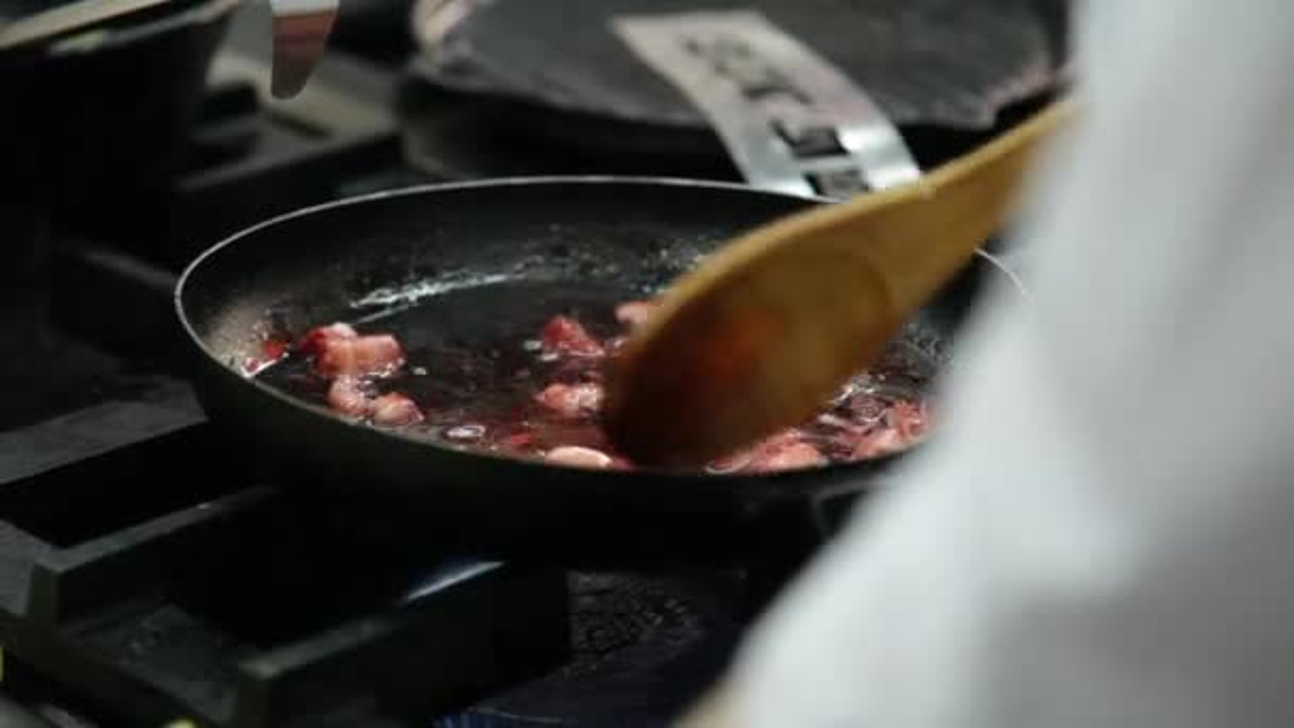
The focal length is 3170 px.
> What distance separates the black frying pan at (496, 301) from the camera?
Estimated at 1.03 m.
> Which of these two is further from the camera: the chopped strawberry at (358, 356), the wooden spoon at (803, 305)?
The chopped strawberry, it's more distant.
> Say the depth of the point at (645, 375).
The point at (645, 375) sits about 0.82 m away.
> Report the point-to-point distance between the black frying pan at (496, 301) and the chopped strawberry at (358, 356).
Looks like 0.08 m.
